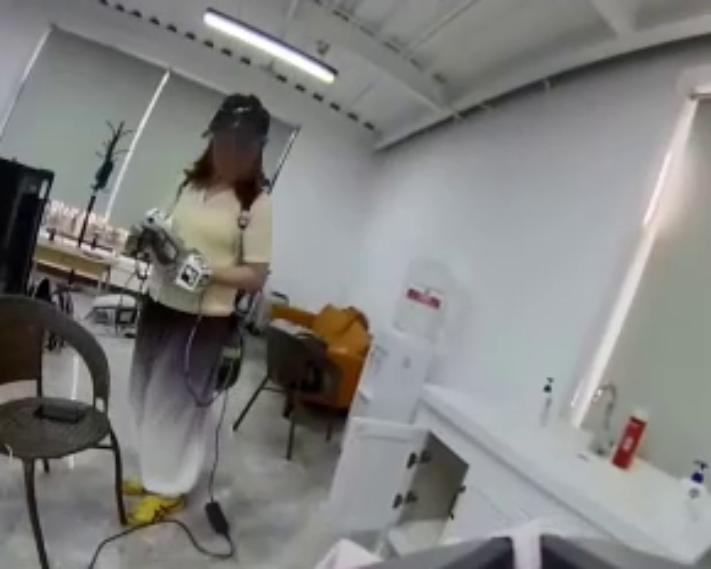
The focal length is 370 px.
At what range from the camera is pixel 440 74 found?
2.991m

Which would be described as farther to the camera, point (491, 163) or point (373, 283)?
point (373, 283)

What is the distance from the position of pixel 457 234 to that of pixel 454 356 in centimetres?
89.5

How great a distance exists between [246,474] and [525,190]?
2.116 metres

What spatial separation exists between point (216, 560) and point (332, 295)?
11.984 ft

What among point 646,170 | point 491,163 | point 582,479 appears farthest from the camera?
point 491,163

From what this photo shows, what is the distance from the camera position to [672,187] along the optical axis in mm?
1232

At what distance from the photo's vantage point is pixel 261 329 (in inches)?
181.25

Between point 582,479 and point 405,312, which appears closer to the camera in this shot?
point 582,479

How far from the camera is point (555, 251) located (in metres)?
1.588

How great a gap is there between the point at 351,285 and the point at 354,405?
1.992 meters

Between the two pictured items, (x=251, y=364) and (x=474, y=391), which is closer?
(x=474, y=391)

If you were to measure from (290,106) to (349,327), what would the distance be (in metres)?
2.839

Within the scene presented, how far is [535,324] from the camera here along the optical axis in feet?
5.010

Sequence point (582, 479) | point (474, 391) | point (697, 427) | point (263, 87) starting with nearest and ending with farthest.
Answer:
point (582, 479) < point (697, 427) < point (474, 391) < point (263, 87)

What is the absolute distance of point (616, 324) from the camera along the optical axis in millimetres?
1252

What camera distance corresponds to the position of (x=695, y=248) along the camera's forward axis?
41.20 inches

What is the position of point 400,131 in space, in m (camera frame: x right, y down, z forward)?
(0.415, -1.686, 4.107)

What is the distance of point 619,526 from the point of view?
1.619 feet

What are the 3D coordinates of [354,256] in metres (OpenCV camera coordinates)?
(-0.017, -0.323, 4.470)

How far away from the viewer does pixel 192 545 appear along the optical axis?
1.189 m

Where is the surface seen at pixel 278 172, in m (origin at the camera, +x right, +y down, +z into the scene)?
(-0.910, -1.271, 4.544)

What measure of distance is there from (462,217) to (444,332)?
0.842m
